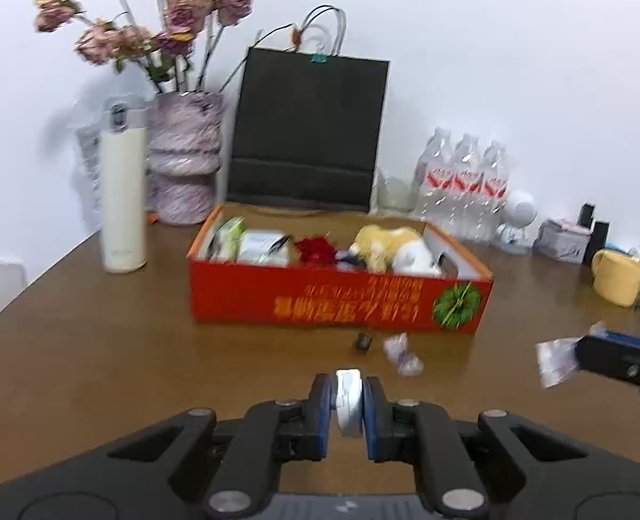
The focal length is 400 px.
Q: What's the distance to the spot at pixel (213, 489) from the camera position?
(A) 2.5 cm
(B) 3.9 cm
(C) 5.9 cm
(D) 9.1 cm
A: C
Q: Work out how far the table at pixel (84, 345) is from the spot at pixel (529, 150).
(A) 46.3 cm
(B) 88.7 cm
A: B
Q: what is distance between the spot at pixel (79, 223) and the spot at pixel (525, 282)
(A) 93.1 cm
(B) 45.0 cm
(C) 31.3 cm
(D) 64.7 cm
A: A
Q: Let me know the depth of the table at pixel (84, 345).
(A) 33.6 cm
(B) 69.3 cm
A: A
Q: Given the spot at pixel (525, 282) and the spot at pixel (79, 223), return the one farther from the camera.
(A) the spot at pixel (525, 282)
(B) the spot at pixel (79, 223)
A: B
